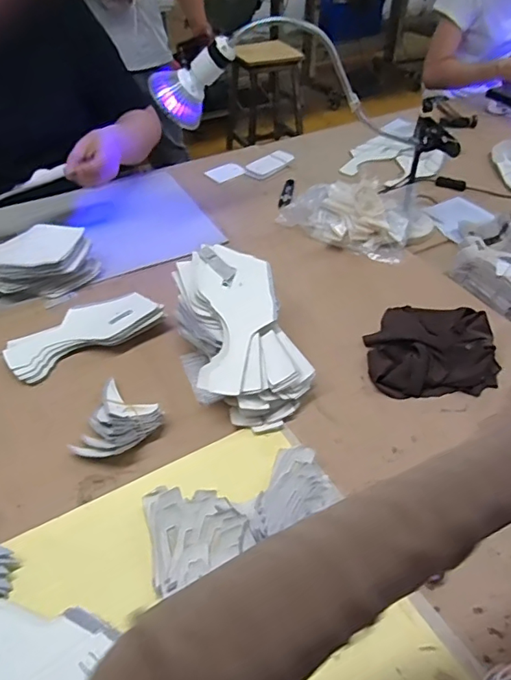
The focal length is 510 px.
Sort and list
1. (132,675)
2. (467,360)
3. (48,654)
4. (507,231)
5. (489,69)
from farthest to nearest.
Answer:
(489,69)
(507,231)
(467,360)
(48,654)
(132,675)

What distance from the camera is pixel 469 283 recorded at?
0.77 meters

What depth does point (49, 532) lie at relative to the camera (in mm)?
488

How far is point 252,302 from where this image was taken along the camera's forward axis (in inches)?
23.45

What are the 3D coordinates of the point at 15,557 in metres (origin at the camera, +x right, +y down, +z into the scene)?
(-0.219, 0.198, 0.463)

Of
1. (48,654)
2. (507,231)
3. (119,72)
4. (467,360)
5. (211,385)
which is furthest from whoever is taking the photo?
(119,72)

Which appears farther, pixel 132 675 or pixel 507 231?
pixel 507 231

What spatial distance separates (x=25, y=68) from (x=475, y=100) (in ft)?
3.65

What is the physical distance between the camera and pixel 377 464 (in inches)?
21.24

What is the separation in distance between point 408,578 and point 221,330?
380 mm

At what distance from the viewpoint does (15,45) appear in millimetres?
822

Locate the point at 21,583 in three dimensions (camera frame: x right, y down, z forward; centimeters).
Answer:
(-20.9, 21.7, 45.4)

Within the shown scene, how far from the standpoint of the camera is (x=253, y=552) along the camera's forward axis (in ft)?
0.83

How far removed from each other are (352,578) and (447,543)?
4.7 centimetres

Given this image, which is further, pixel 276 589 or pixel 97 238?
pixel 97 238

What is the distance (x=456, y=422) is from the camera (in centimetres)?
58.6

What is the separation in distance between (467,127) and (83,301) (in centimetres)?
103.5

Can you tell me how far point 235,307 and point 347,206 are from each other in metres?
0.36

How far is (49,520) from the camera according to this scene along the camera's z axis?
1.629ft

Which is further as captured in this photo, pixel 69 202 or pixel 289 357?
pixel 69 202

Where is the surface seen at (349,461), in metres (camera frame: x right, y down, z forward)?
(0.100, 0.130, 0.545)

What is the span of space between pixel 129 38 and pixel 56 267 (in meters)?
1.03

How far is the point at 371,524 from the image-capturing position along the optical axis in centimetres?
24.3
